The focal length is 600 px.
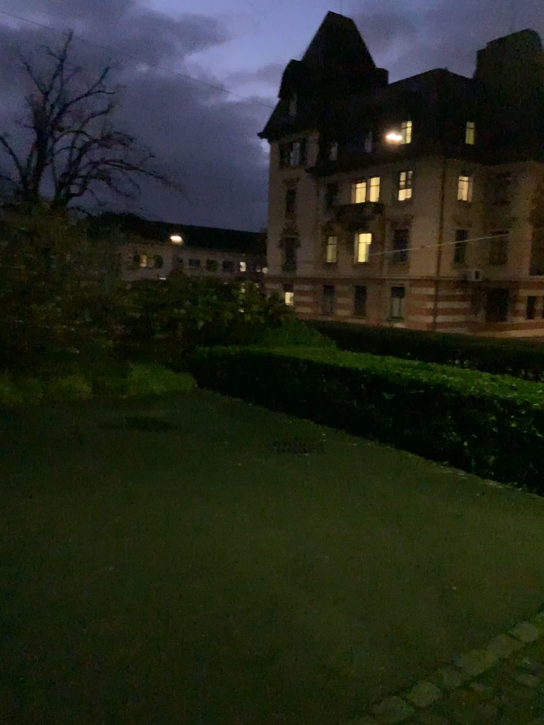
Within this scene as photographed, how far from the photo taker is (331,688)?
2389 mm

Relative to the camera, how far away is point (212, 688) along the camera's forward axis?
92.4 inches

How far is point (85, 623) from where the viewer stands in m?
2.76

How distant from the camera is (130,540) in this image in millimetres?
3658

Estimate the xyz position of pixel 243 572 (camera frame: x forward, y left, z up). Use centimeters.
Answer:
(333, 15, -120)

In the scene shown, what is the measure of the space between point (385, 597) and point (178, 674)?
3.87ft

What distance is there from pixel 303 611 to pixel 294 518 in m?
1.24

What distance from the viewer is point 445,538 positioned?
12.8ft

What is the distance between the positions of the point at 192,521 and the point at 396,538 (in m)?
1.34

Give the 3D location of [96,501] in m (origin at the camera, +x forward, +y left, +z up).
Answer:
(4.30, 1.24, -1.04)

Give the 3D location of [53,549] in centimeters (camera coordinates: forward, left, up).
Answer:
(349, 125, -113)

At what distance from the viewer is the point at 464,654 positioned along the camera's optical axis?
104 inches

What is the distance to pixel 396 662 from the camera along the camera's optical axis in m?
2.56

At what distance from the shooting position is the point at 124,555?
11.4 ft

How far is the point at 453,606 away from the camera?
3.05 meters
